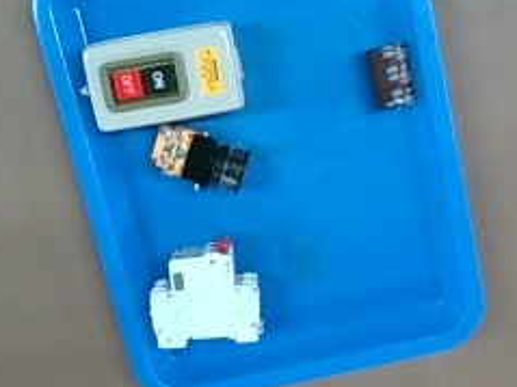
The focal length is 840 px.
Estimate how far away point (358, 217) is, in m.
0.627
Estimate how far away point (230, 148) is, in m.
0.593
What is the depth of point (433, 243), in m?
0.631
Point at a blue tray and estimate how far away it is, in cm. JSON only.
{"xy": [351, 223], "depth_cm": 62.9}
